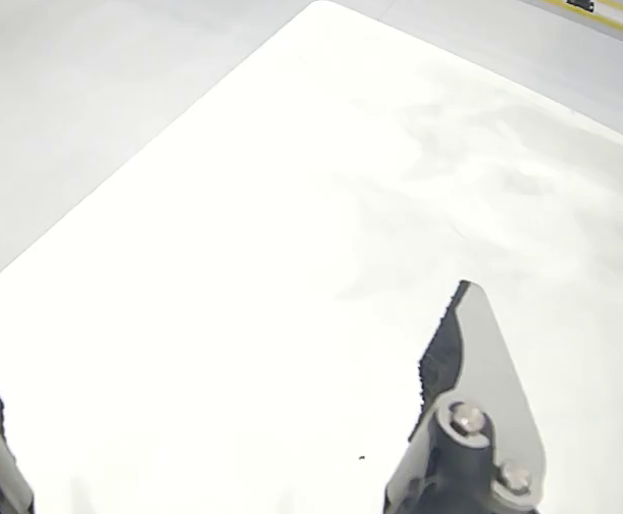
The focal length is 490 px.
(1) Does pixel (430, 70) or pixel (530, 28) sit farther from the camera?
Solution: Pixel (530, 28) is further.
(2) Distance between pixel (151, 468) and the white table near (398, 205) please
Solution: Best guess: 336 millimeters.
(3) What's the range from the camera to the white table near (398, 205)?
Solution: Maybe 503 millimeters.
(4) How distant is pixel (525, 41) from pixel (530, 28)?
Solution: About 161 millimeters apart.
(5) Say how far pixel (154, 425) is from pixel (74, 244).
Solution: 159 millimeters
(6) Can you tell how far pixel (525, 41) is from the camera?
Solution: 2400 millimeters.
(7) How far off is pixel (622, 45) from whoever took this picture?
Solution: The camera is 2660 millimeters from pixel (622, 45).
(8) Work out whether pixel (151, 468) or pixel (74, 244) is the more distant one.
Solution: That would be pixel (74, 244).
